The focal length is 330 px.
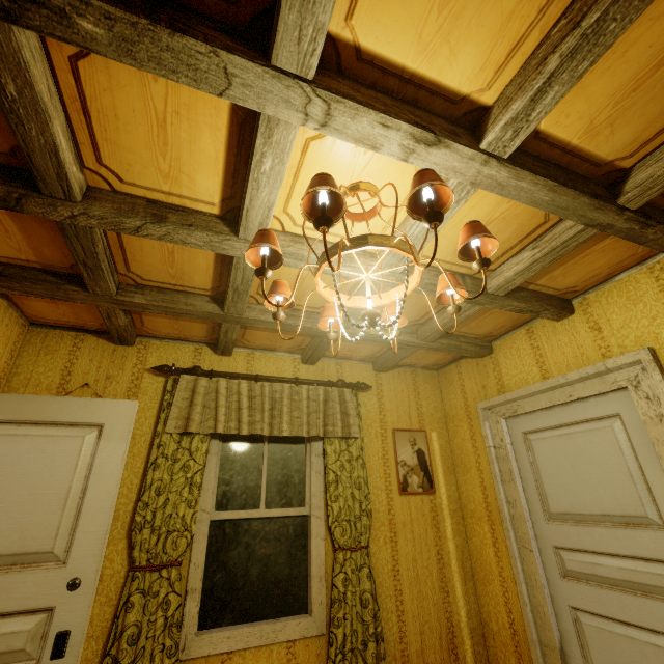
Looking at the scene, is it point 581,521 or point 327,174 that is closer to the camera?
point 327,174

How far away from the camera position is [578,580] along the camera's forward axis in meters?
2.42

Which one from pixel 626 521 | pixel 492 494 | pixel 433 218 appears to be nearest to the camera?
pixel 433 218

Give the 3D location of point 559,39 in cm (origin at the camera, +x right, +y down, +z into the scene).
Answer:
(73, -93, 106)

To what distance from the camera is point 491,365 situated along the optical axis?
334 centimetres

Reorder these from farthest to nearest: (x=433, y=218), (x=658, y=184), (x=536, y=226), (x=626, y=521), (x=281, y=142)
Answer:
(x=626, y=521) > (x=536, y=226) > (x=658, y=184) > (x=281, y=142) > (x=433, y=218)

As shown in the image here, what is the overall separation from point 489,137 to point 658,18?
0.55m

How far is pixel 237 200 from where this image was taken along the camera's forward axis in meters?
1.69

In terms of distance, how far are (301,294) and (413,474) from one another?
2247 millimetres

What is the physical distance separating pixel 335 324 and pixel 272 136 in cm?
99

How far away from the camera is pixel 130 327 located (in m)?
2.76

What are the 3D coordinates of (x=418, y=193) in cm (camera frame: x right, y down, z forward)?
(31, -49, 118)

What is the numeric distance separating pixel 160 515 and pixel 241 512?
24.7 inches

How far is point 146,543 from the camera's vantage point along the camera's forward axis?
235 centimetres

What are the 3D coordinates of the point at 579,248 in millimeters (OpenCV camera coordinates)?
(1571, -530, 2107)

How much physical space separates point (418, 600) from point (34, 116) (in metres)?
4.03

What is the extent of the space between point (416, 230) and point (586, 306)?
5.71ft

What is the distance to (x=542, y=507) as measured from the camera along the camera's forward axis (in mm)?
2727

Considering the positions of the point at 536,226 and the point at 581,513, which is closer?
the point at 536,226

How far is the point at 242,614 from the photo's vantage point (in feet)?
8.32

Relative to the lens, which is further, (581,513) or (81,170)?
(581,513)

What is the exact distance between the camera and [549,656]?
8.11ft

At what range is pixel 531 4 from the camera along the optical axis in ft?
3.40
